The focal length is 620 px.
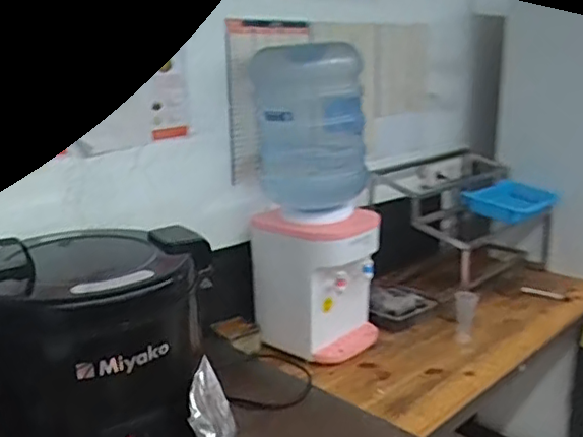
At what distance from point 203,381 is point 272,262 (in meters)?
0.525

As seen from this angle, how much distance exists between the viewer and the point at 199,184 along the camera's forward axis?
155.5cm

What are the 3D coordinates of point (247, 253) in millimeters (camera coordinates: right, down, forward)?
(-118, 93, 1647)

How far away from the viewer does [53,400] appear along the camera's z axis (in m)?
1.009

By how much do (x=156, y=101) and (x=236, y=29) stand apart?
0.327 m

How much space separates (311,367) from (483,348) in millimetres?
506

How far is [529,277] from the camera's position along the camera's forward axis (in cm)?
197.2

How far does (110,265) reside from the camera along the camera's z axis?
1.113 meters

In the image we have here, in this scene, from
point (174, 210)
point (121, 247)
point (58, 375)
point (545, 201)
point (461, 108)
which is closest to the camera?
point (58, 375)

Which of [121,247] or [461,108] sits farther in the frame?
[461,108]

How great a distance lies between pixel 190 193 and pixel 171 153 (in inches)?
4.51

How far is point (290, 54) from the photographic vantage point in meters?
1.548

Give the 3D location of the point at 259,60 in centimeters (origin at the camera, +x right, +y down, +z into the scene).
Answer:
(-8.5, -42.0, 164.4)

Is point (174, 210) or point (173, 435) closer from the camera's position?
point (173, 435)

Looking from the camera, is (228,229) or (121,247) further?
(228,229)

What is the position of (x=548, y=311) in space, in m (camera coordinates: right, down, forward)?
(0.761, 0.275, 1.825)

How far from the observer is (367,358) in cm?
157.1

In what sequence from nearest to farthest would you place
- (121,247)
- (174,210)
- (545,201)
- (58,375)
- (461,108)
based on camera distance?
(58,375), (121,247), (174,210), (545,201), (461,108)

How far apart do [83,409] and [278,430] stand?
1.158 feet

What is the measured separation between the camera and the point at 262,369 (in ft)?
4.921

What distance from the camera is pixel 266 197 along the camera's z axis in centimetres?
158.7

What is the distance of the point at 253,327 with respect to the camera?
1619mm

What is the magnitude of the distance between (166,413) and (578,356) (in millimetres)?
1510
